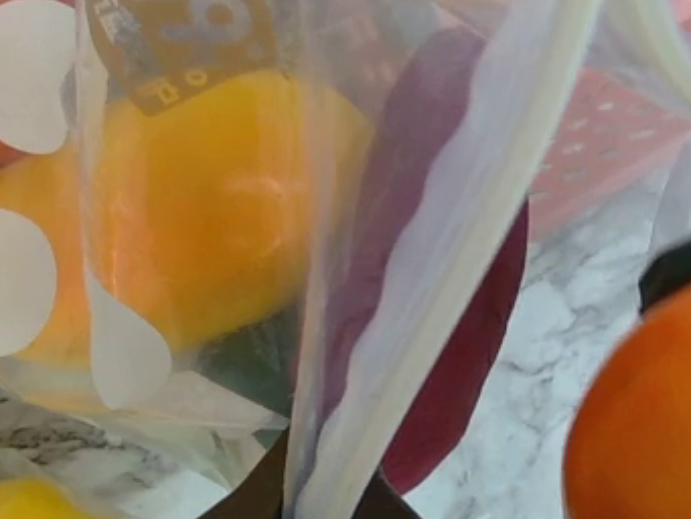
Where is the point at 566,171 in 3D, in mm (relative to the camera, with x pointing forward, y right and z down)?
(254, 70, -27)

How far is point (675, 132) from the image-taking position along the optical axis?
26.0 centimetres

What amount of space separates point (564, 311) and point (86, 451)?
20.7 cm

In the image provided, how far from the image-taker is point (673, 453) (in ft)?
0.345

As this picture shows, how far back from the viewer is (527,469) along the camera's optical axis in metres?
0.360

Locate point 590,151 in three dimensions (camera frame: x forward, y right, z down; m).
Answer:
(0.257, 0.079, -0.034)

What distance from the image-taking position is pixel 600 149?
0.844 ft

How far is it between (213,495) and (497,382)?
0.130 meters

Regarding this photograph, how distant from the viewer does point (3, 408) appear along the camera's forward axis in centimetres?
26.1

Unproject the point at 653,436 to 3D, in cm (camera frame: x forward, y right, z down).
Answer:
(10.8, 4.3, 2.5)

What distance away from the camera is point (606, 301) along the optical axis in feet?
1.176

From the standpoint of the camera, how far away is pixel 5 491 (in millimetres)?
203

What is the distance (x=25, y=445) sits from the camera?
0.267m

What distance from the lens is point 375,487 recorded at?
0.102 metres
